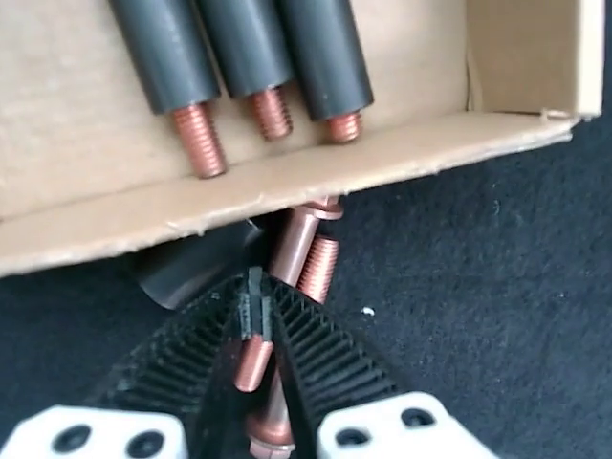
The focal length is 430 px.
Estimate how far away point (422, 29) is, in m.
0.133
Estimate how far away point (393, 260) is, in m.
0.159
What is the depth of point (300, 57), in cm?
12.0
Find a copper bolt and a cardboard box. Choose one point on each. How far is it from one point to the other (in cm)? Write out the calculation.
Copper bolt: pixel (192, 120), depth ≈ 12.3 cm
Cardboard box: pixel (98, 184), depth ≈ 13.4 cm
Offset in the image plane ≈ 3.6 cm
Depth offset = 13.4 − 12.3 = 1.1 cm
Straight-line distance = √(offset in the image plane² + depth offset²) = √(3.6² + 1.1²) = 3.8 cm
